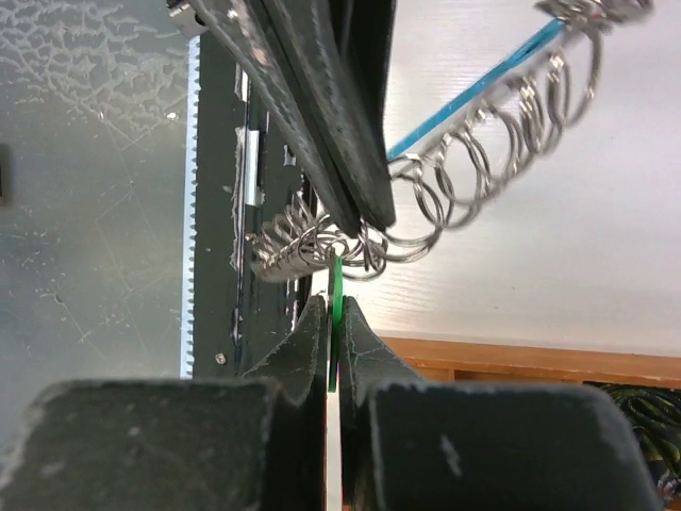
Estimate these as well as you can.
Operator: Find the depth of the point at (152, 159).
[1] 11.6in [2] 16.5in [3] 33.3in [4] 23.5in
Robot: 2
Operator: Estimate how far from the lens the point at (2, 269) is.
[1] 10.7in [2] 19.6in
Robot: 2
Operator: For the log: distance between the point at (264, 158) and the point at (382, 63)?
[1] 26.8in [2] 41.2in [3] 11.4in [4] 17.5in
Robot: 3
